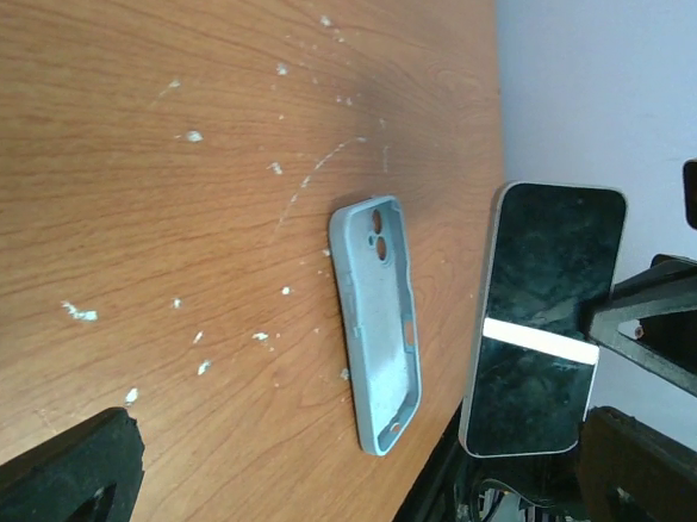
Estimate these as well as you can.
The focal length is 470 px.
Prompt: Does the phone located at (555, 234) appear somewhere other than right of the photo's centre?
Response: no

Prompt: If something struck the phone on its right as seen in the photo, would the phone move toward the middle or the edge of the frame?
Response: the middle

